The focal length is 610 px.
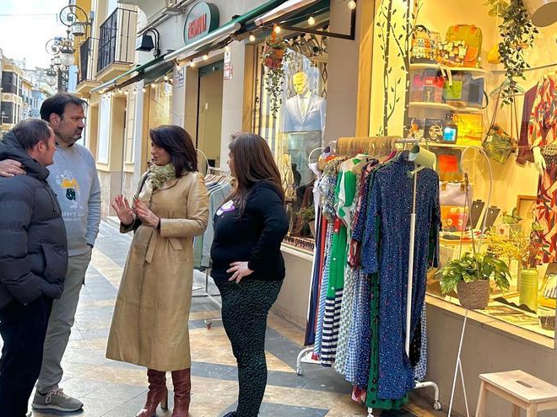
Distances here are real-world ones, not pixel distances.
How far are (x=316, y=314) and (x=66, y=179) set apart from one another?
2.00 m

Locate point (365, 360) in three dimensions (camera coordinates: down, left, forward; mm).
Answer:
(953, -545, 3773)

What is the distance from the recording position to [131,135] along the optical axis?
1416cm

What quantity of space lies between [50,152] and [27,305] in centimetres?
82

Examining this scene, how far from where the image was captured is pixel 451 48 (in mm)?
5162

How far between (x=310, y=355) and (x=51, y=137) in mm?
2389

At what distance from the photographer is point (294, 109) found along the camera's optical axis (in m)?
6.89

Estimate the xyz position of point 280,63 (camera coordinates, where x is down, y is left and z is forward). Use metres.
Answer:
(-1.64, -0.02, 6.84)

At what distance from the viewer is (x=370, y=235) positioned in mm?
3640

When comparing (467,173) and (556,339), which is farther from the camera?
(467,173)

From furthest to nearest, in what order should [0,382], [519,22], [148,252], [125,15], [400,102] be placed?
1. [125,15]
2. [400,102]
3. [519,22]
4. [148,252]
5. [0,382]

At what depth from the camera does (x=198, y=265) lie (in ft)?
18.9

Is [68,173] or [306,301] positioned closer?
[68,173]

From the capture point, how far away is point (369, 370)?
3.77 m

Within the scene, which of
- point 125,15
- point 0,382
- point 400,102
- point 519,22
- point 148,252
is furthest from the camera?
point 125,15

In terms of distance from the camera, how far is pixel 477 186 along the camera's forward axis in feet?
15.9

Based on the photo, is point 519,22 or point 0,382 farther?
point 519,22

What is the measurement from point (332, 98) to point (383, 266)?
2.41 m

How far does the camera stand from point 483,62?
198 inches

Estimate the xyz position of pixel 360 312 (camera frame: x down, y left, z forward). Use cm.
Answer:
(65, -52, 379)

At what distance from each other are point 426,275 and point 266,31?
411 cm

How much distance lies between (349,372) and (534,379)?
130 cm

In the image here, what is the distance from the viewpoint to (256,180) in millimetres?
3233
